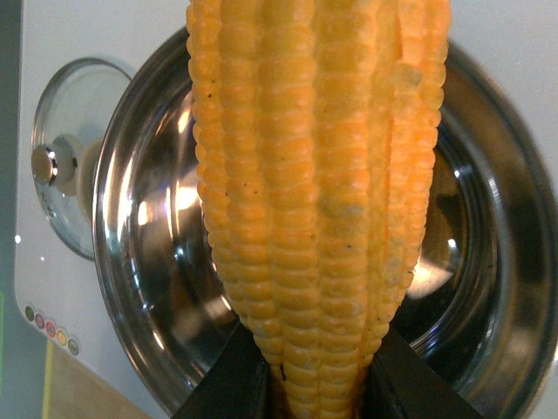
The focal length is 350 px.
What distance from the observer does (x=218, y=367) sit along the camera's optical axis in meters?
0.06

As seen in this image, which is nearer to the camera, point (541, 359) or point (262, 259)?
point (262, 259)

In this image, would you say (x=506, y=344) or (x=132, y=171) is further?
(x=132, y=171)

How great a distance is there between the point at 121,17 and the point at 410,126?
0.40m

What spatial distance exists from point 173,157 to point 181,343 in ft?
0.39

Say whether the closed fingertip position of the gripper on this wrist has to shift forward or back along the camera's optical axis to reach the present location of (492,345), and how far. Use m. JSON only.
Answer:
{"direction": "forward", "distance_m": 0.029}

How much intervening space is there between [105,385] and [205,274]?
349mm

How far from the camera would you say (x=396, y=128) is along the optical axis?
2.41 inches

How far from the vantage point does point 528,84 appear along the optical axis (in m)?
0.21

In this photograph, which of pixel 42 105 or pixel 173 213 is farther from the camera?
pixel 42 105

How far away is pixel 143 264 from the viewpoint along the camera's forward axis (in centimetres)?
22.4

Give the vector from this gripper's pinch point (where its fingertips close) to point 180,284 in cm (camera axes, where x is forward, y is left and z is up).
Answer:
(14.1, 7.6, -2.7)

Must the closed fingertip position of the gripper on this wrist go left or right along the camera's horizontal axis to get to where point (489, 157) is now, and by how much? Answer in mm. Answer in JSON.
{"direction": "right", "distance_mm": 64}

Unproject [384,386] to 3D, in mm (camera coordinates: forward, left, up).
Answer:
(64, -20, -32)

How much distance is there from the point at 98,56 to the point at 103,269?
27.9 cm

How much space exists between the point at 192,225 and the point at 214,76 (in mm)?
189

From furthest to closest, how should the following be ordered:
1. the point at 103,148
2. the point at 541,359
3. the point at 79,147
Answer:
1. the point at 79,147
2. the point at 103,148
3. the point at 541,359

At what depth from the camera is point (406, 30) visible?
59 mm

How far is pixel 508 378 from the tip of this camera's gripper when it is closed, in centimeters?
8.5

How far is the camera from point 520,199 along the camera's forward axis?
11.4 centimetres

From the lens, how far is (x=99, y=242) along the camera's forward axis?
213 millimetres

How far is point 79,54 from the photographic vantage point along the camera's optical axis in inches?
15.44

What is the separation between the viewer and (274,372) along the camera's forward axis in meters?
0.07

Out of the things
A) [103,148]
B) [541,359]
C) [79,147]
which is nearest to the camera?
[541,359]

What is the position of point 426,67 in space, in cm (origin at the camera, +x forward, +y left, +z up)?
(6.3, -2.7, 2.7)

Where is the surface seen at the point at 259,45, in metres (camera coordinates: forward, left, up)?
(0.058, 0.003, 0.028)

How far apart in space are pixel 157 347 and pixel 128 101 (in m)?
0.15
